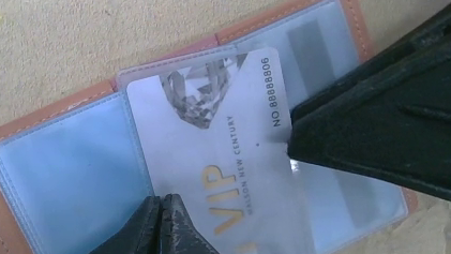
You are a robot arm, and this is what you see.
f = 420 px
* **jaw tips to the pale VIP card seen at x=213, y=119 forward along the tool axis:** 2.6 cm
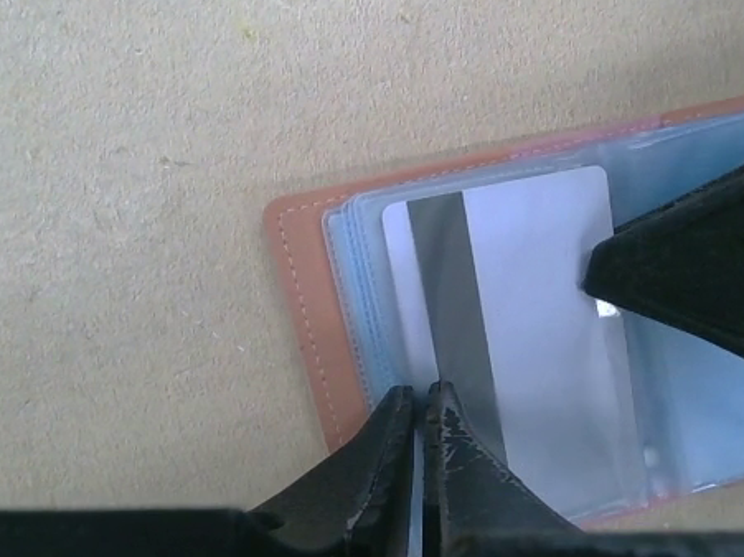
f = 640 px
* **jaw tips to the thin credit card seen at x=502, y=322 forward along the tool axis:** 1.6 cm
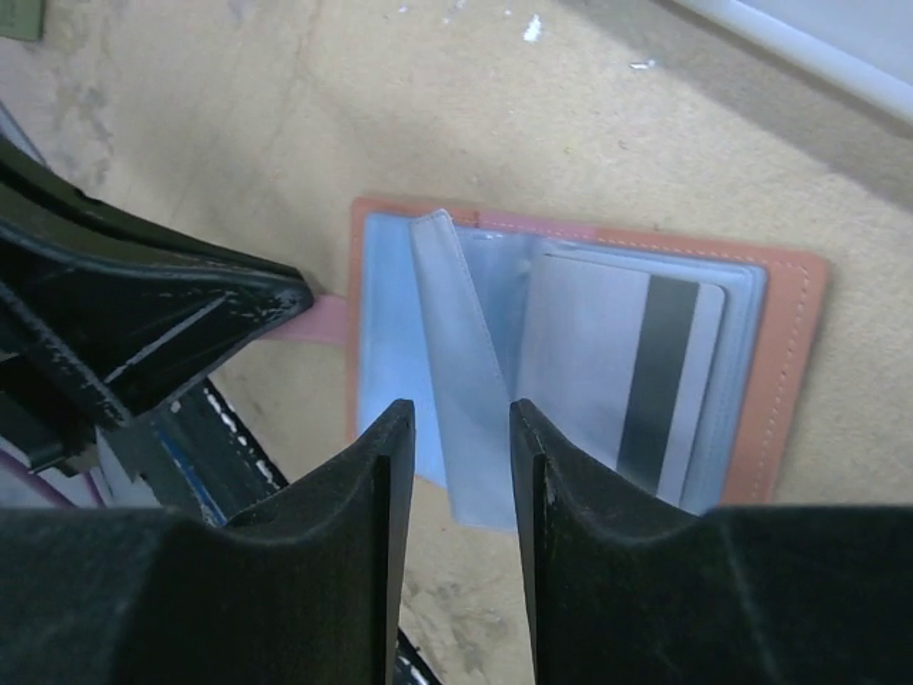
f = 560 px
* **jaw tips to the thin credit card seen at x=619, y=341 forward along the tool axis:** 1.9 cm
